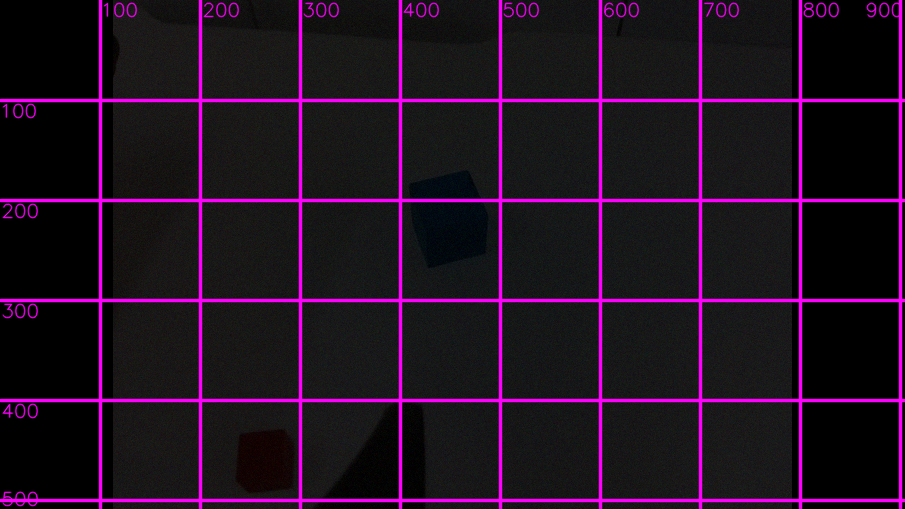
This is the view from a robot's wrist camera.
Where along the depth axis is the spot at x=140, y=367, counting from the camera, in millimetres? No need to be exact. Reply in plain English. Roughly 466 millimeters.
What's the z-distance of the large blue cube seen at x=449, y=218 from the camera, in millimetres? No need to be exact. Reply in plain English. I'd estimate 480 millimeters.
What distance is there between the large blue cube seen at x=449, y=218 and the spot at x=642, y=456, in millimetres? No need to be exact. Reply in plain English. Somewhere around 212 millimeters.
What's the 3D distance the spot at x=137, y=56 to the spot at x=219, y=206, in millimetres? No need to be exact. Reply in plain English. Just about 245 millimeters.
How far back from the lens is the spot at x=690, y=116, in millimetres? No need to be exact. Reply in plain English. Looks like 618 millimeters.
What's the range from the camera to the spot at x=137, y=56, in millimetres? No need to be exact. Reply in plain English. About 679 millimeters from the camera.
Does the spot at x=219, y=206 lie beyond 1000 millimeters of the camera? nope
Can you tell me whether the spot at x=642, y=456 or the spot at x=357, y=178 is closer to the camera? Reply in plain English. The spot at x=642, y=456.
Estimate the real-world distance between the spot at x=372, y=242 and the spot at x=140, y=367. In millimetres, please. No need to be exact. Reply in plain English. About 193 millimeters.
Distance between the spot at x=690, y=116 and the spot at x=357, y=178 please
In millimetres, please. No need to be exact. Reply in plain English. The distance is about 320 millimeters.
